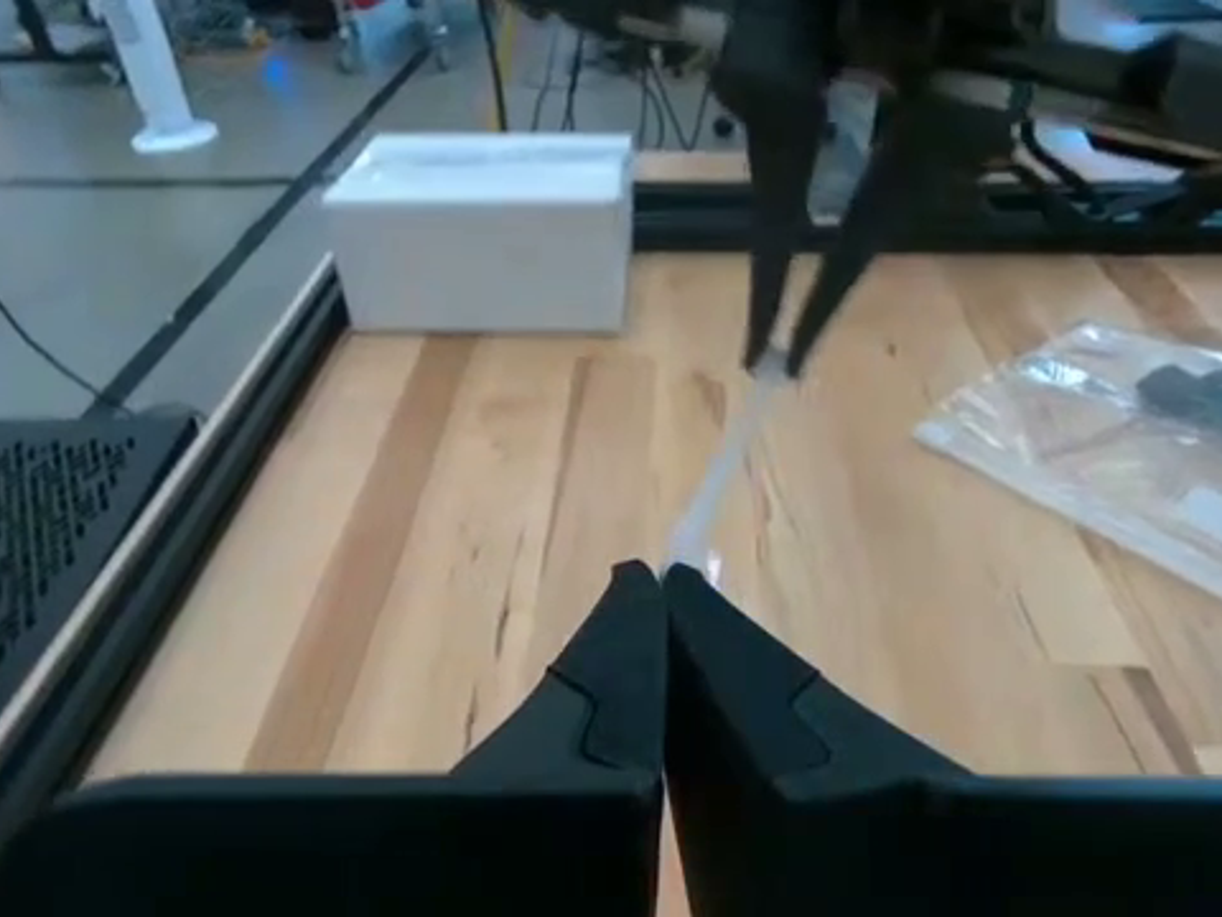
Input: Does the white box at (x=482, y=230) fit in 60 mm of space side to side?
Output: No.
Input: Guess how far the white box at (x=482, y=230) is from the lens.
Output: ~16.9 in.
